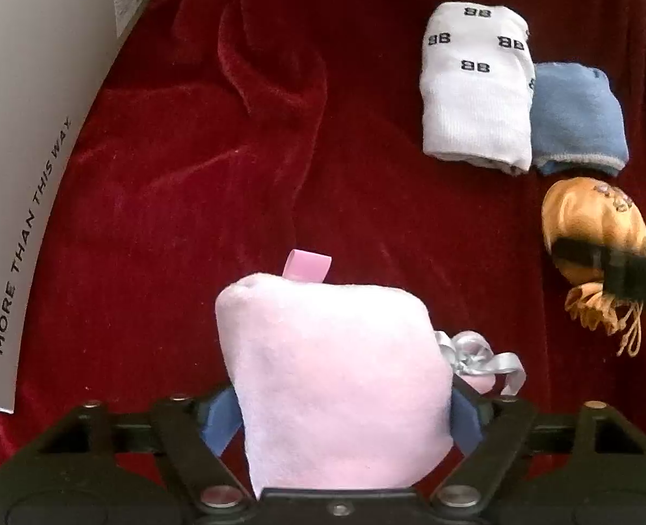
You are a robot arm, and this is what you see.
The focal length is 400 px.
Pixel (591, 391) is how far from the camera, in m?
0.182 m
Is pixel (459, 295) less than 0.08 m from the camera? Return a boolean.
False
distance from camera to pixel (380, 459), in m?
0.113 m
